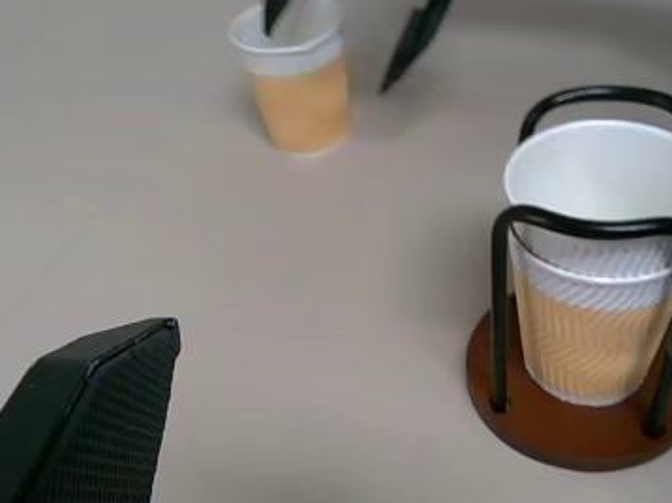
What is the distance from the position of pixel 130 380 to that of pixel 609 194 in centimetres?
24.3

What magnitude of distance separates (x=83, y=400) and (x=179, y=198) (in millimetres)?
416

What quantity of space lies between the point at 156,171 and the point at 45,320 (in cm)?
13.4

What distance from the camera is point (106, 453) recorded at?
0.076 metres

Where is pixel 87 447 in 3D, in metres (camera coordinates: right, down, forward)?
(-0.024, 0.019, 0.071)

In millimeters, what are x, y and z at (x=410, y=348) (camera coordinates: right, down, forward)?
(36, 47, 358)

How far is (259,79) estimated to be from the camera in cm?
45.3

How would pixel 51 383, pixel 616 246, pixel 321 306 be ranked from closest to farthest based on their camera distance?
pixel 51 383
pixel 616 246
pixel 321 306

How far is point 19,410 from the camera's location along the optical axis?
7.1 centimetres

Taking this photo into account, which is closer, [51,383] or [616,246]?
[51,383]

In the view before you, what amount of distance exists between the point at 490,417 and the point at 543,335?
49 mm

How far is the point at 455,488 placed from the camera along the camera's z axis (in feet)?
0.986

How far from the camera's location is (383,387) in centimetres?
34.4

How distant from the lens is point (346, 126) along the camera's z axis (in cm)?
49.6

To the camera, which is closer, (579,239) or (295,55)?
(579,239)

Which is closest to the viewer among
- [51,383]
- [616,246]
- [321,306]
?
[51,383]

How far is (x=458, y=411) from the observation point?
0.327 m

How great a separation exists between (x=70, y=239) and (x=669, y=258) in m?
0.353

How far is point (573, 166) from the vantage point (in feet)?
0.942

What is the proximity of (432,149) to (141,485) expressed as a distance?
0.404 meters

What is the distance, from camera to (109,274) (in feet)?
1.420

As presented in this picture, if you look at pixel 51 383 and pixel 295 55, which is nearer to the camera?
pixel 51 383

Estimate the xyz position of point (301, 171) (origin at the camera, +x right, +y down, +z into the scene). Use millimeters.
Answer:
(-22, -50, 477)
